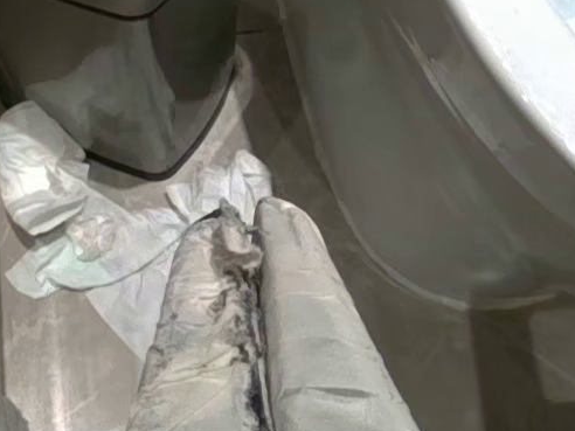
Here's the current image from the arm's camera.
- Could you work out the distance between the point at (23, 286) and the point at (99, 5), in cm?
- roughly 33.7 centimetres
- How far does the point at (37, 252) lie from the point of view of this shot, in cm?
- Depth: 74.3 centimetres.
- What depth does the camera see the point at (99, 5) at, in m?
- The depth is 0.516 metres.
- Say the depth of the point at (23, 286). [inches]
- Depth: 29.0 inches.
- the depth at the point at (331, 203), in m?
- Roughly 0.795 metres.
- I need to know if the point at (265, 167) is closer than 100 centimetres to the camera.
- Yes
